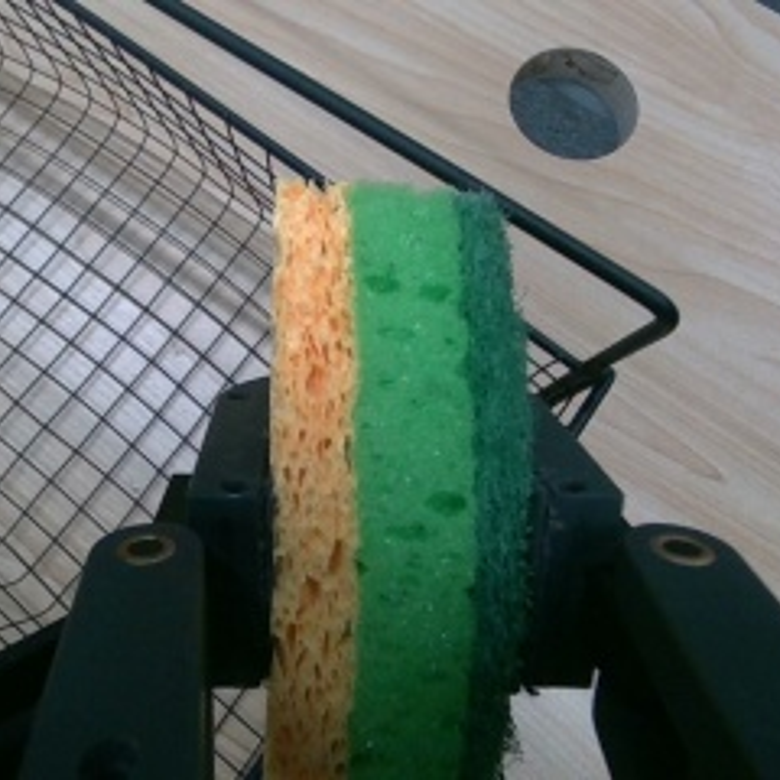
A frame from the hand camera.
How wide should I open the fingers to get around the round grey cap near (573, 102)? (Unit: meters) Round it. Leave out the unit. 0.05
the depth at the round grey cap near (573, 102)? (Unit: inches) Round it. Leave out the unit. 11
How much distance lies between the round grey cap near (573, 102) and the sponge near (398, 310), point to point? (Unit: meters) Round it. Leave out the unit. 0.24
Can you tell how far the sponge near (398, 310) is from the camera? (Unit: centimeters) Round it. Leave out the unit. 8
